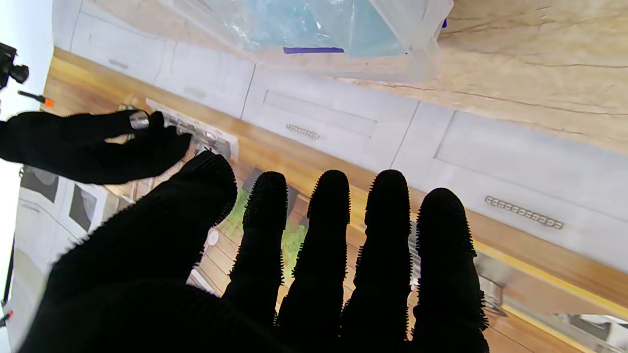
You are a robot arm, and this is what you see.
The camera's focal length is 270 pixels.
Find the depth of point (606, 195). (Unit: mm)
Approx. 281 millimeters

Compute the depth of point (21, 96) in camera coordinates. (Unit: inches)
Approx. 33.3 inches

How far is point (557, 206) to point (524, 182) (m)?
Approx. 0.041 meters

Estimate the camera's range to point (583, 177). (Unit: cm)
Approx. 29.2 centimeters

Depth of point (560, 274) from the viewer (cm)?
Approx. 28.8 centimeters

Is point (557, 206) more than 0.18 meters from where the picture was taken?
Yep

